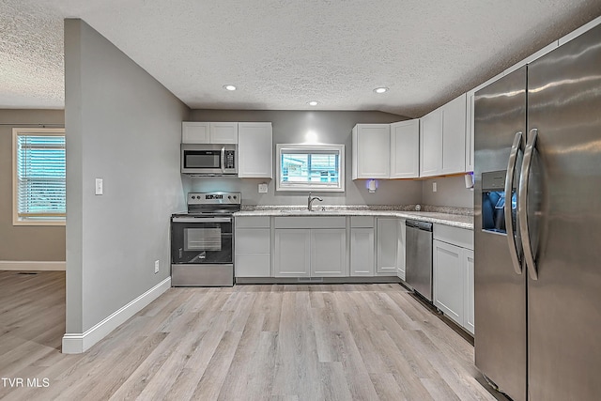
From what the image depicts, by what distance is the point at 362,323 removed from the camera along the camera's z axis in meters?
2.75

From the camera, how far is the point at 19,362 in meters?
2.08

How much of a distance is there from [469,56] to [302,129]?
234cm

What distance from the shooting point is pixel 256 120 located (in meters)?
4.57

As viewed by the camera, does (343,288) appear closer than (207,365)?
No

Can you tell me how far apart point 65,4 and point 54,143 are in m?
3.35

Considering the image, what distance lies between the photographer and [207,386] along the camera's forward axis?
6.02 ft

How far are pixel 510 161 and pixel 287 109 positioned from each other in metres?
3.40

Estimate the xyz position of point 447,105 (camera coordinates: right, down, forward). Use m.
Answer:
(1.51, -0.98, 3.31)

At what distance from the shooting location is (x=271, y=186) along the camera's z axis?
4.61 m

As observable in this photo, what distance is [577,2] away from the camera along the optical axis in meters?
1.88

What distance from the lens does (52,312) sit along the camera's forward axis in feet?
9.78

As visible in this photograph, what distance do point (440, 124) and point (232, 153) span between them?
2.53m

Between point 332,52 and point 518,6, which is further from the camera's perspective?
point 332,52

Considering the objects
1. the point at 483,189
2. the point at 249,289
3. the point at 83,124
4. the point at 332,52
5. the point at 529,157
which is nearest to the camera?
the point at 529,157

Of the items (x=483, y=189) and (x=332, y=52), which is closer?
(x=483, y=189)

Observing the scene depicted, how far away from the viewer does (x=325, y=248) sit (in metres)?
3.94

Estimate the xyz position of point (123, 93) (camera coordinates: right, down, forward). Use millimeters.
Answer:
(-1527, -924, 2771)

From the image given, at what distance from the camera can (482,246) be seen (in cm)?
181

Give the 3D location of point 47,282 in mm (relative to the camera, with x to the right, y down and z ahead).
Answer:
(-3137, 1013, 3982)

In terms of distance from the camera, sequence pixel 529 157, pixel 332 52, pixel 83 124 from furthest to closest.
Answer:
pixel 332 52 → pixel 83 124 → pixel 529 157

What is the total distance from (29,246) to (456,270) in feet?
18.1

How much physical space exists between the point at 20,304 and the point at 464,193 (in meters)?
4.77
